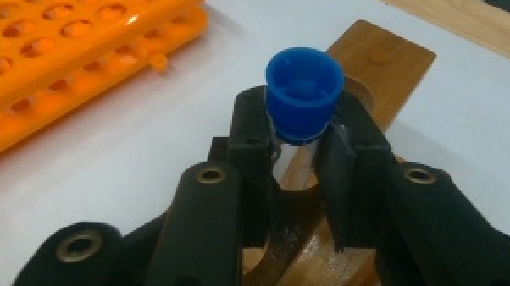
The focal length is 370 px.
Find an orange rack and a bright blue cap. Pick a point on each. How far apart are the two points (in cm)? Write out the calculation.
Orange rack: at (31, 27), depth: about 20.7 cm
Bright blue cap: at (304, 73), depth: about 7.0 cm
Offset in the image plane: about 14.1 cm
Depth offset = 20.7 - 7.0 = 13.7 cm
Total distance = sqrt(offset in the image plane^2 + depth offset^2) = sqrt(14.1^2 + 13.7^2) = 19.7 cm
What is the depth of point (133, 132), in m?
0.22
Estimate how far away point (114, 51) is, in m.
0.23
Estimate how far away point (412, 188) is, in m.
0.07
